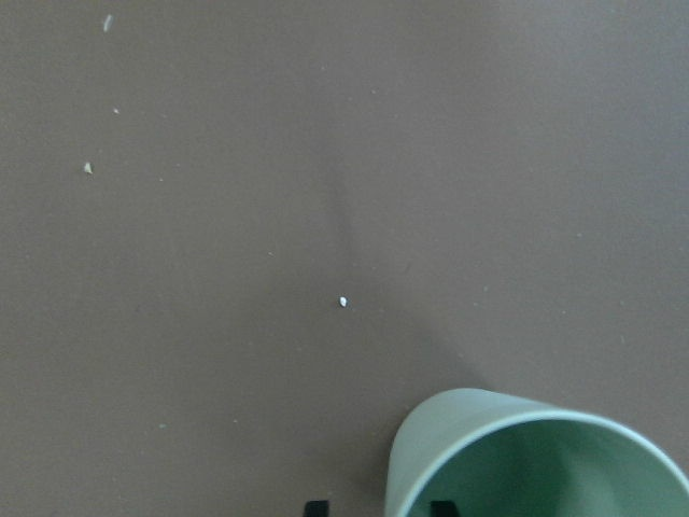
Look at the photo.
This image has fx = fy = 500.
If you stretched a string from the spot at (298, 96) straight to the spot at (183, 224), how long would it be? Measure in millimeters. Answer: 67 millimetres.
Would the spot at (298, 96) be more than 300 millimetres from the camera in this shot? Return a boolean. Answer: False
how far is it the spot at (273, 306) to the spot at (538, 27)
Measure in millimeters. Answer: 151 millimetres.
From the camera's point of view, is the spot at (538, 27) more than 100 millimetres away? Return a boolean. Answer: True
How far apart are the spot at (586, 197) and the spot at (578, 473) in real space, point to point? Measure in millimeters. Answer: 104 millimetres.
